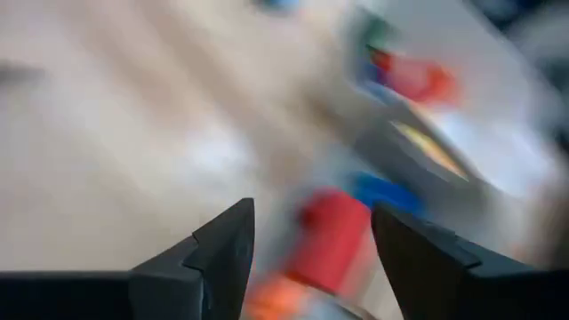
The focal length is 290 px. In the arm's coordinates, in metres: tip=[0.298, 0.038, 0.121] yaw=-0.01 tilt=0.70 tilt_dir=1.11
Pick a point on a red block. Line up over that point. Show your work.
Red block: at (329, 235)
Going straight down, the gripper lands at: (244, 224)
Error right in the picture ≈ 0.043 m
Error up in the picture ≈ -0.008 m
Picture right, in the arm's axes = (cos(yaw), sin(yaw)) = (cos(-0.01), sin(-0.01)) = (1.000, -0.010)
Picture up, in the arm's axes = (-sin(yaw), cos(yaw)) = (0.010, 1.000)
Move = error right · picture right + error up · picture up = 0.043 · (1.000, -0.010) + (-0.008) · (0.010, 1.000) = (0.043, -0.008) m
New position = tip + move = (0.298, 0.038) + (0.043, -0.008) = (0.341, 0.030) m
Length of the move = √(0.043² + (-0.008)²) = 0.044 m
Lined up already (within 0.02 m)? 0.044 ≥ 0.02, so no
